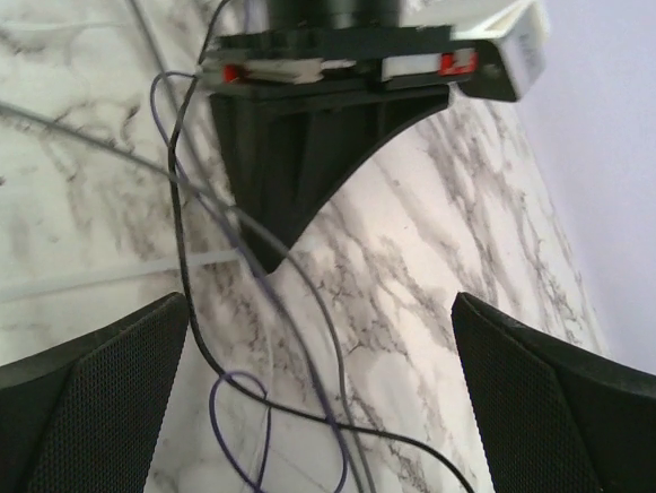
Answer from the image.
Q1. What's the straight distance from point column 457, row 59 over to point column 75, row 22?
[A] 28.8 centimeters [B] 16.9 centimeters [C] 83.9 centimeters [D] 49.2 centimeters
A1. B

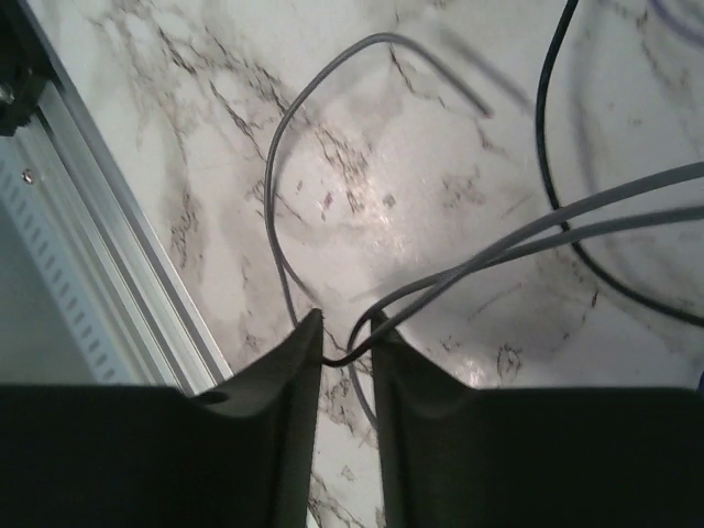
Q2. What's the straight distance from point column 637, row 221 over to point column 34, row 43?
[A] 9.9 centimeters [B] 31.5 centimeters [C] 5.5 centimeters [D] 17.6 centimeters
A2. B

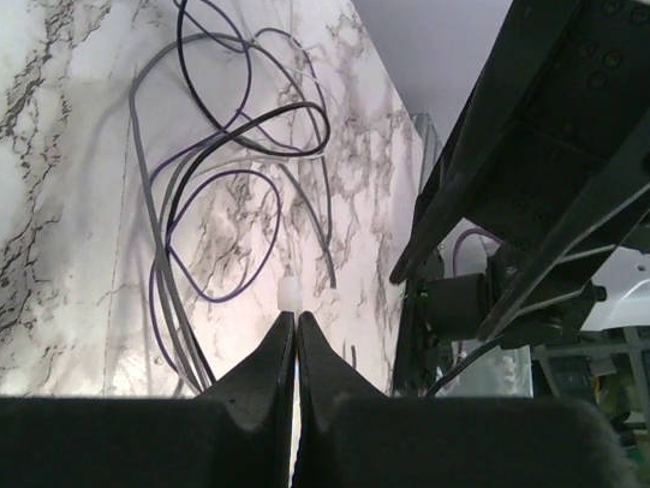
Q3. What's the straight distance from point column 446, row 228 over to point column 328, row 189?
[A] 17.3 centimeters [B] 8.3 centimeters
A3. A

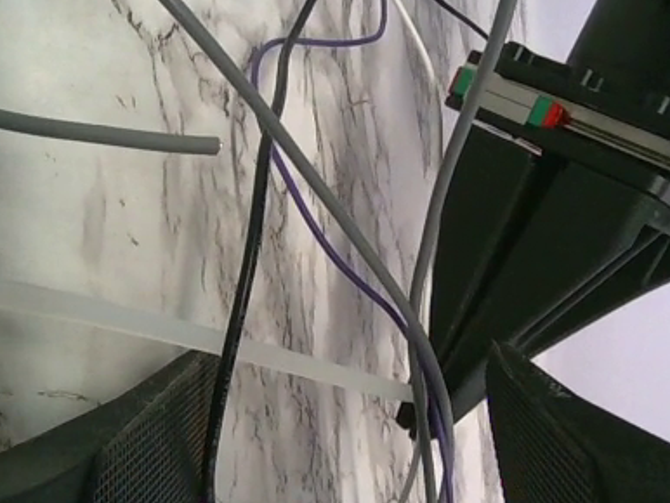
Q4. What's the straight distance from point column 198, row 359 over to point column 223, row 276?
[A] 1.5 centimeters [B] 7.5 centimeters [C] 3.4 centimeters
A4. C

